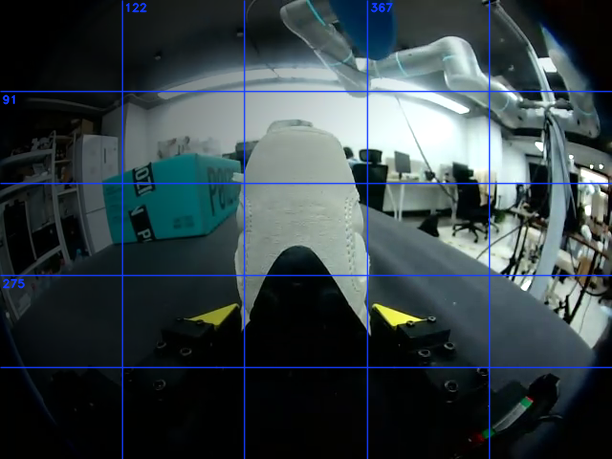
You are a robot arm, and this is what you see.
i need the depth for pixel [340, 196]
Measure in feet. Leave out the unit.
0.3

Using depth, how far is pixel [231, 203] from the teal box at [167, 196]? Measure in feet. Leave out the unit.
0.8

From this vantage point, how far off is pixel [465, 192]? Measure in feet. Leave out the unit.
8.2

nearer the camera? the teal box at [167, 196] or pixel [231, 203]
teal box at [167, 196]

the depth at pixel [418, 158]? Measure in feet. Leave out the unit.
10.8

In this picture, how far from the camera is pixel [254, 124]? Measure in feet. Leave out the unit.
9.3

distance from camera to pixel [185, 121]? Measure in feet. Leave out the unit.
8.6

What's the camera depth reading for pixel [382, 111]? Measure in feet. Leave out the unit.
9.8

